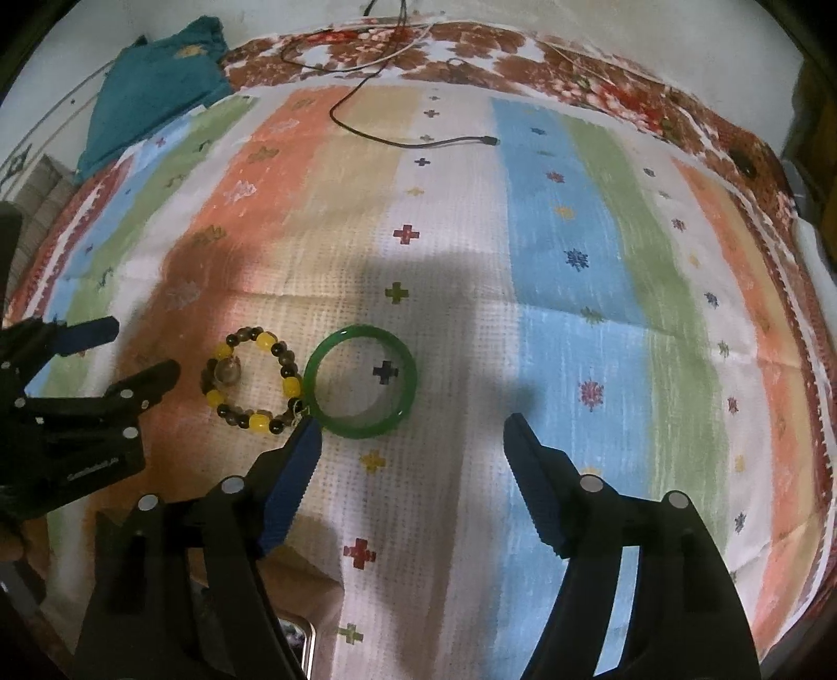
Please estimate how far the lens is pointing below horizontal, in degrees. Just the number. 66
